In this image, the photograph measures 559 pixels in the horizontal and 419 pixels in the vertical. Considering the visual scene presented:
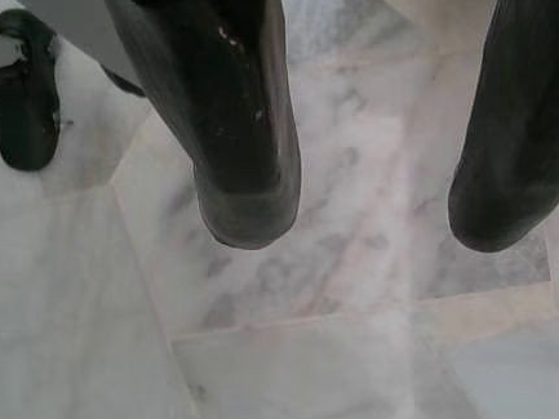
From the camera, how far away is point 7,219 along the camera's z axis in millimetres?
669

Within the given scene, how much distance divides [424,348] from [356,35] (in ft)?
1.34

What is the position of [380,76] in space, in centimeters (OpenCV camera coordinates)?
(12.8, -16.8, 64.3)

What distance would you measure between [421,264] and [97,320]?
0.41 meters

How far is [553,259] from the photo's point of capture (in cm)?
62.2

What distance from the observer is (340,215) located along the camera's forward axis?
2.108 ft

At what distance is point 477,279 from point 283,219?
0.60 metres

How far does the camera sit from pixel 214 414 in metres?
0.65

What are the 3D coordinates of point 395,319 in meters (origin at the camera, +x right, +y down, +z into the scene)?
(0.148, 0.140, 0.633)

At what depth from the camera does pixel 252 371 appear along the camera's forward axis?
25.41 inches

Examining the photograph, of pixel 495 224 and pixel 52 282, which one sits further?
pixel 52 282

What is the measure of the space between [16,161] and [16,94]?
3.14 inches

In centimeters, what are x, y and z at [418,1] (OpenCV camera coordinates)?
(17.7, -26.5, 64.3)

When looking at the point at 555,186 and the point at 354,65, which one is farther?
the point at 354,65

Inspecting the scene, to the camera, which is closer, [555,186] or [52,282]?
[555,186]

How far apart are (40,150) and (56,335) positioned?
23.1 centimetres

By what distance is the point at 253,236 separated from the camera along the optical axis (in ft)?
0.31

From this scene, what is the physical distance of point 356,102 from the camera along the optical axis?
25.37 inches

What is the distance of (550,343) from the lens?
61.8cm

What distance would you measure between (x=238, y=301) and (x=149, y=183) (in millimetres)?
184

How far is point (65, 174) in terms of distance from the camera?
0.66 meters
